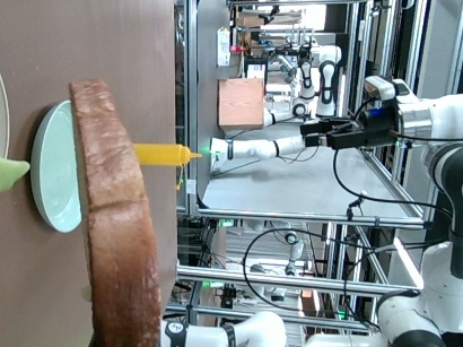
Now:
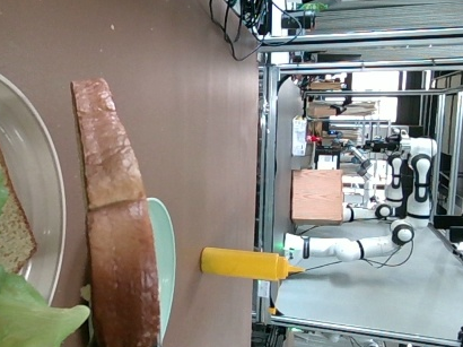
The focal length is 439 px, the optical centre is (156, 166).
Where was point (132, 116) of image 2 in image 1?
[51, 39]
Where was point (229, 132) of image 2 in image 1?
[143, 47]
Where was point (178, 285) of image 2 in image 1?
hidden
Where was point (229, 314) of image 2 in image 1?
[153, 201]
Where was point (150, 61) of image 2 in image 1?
out of view
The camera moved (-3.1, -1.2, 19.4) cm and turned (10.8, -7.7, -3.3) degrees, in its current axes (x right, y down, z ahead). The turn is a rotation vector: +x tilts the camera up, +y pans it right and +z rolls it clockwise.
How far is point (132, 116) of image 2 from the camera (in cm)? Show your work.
In image 1: (51, 39)
Lens distortion: small
With the camera's turn undone = (51, 39) rotated by (-10.8, 7.7, 3.3) degrees = (119, 123)
Parallax in x = 119 - 132 = -13 px
Pixels from centre = 119 - 156 = -37 px
Depth = (focal length * move right - pixels from centre * move ahead) / parallax = (439 * (-3.1) - (-37) * 19.4) / (-13) = (-1360.9 - (-717.8)) / (-13) = -643.1 / (-13) = 49.5 cm
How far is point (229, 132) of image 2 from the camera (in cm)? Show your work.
In image 1: (143, 47)
Lens distortion: small
With the camera's turn undone = (143, 47) rotated by (-10.8, 7.7, 3.3) degrees = (206, 133)
Parallax in x = 206 - 229 = -23 px
Pixels from centre = 206 - 156 = 50 px
Depth = (focal length * move right - pixels from centre * move ahead) / parallax = (439 * (-3.1) - 50 * 19.4) / (-23) = (-1360.9 - 970) / (-23) = -2330.9 / (-23) = 101.3 cm
